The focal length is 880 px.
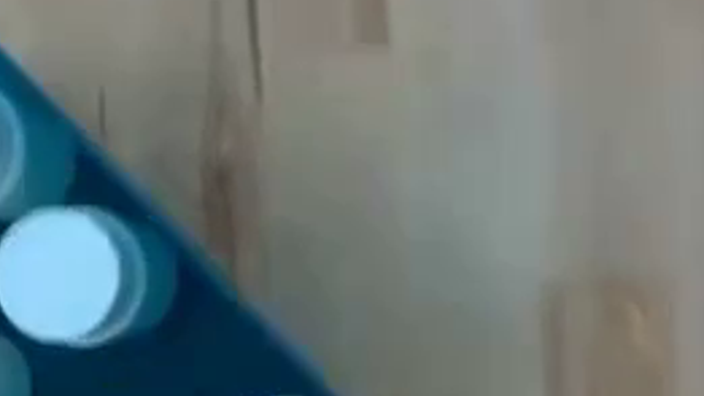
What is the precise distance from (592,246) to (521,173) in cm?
3.3

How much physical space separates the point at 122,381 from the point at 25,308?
7.2 centimetres

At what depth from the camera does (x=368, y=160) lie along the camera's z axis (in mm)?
300

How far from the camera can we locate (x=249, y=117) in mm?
302

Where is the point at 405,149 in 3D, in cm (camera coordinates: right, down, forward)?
(1.7, -1.5, 30.1)

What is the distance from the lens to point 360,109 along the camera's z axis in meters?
0.302

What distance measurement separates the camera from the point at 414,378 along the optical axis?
0.294m

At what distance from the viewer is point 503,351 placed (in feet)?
0.967

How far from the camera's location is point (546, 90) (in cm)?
30.2

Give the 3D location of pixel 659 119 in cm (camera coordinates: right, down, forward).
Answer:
(9.7, -2.4, 30.0)

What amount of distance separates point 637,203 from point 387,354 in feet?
0.310

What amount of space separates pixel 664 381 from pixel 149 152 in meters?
0.188

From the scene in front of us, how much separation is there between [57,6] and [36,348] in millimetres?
120

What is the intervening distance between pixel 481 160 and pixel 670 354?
0.088 m

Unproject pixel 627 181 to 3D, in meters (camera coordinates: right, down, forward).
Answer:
(0.088, -0.004, 0.299)

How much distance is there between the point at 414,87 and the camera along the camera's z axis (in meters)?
0.302

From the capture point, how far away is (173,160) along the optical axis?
30.1 cm

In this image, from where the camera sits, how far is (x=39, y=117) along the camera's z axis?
0.252m
